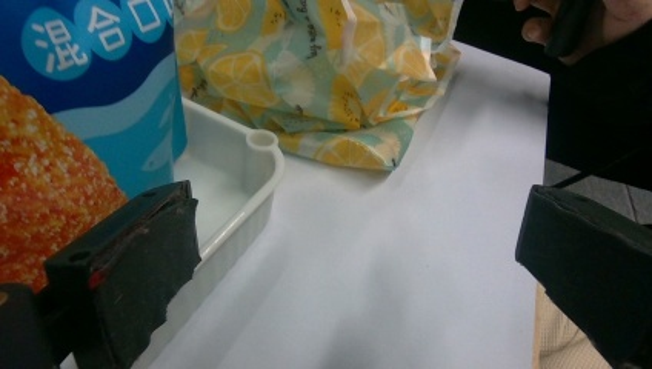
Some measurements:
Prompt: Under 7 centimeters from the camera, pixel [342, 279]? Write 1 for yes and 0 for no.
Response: 0

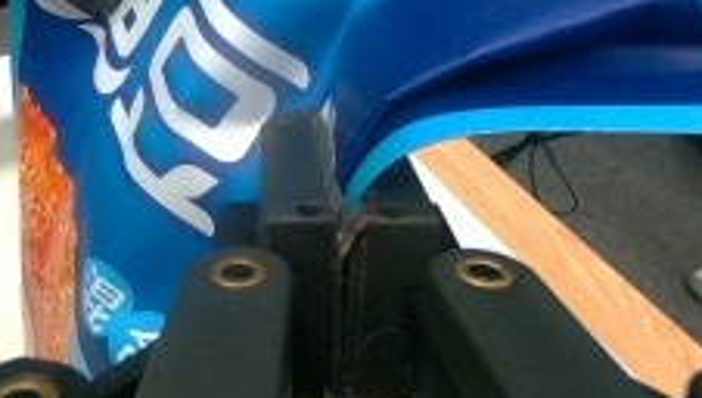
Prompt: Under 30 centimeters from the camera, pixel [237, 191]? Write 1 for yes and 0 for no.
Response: 1

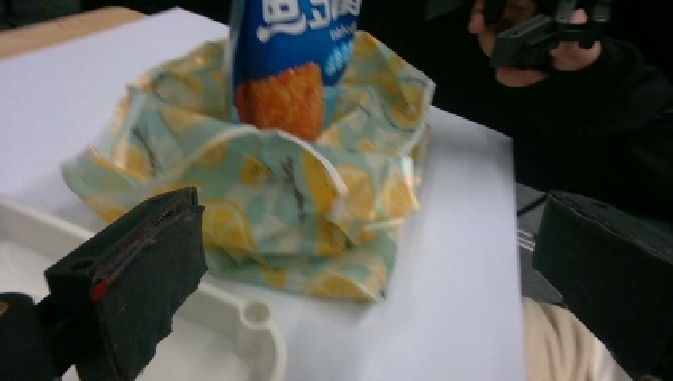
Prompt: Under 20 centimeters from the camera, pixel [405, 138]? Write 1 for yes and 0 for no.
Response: 0

